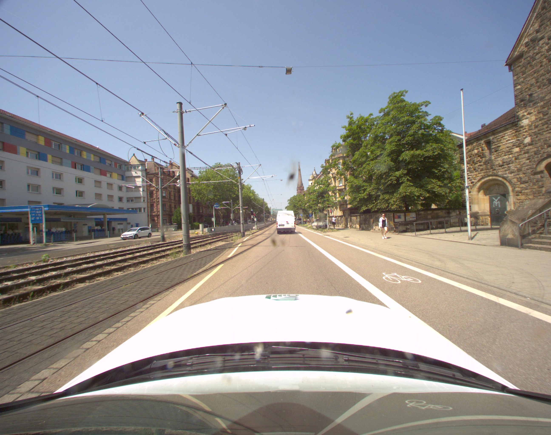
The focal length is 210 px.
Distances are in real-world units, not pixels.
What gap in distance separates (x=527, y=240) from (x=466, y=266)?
14.6 feet

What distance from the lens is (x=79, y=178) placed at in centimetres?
4246

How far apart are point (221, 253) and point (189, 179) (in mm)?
72065

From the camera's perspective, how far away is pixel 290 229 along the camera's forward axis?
70.1ft

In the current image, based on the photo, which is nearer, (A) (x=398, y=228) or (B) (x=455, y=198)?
(A) (x=398, y=228)

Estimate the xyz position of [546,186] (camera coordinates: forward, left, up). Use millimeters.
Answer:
(11922, -15436, 1710)

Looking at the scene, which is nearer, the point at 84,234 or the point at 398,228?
the point at 398,228

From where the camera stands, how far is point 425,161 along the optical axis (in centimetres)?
1600

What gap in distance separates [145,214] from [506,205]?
65.8 m

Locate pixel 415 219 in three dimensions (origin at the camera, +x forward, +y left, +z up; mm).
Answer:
(16753, -11061, -274)

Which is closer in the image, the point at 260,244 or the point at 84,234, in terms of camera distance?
the point at 260,244

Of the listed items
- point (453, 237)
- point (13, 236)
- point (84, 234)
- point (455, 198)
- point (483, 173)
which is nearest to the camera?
point (453, 237)

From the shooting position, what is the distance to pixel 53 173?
123ft

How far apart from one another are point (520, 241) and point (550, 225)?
4.13 feet

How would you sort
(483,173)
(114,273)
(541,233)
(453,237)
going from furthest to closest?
1. (483,173)
2. (453,237)
3. (541,233)
4. (114,273)

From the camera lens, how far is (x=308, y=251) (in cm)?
952

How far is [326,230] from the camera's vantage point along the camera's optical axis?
76.5 ft

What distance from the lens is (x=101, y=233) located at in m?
38.3

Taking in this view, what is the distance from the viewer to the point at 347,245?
39.5ft

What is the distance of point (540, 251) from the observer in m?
7.15

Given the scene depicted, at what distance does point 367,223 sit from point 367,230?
0.69 metres

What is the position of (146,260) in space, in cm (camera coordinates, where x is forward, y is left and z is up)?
(911, 589, -192)

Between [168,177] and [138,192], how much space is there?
8.56 m
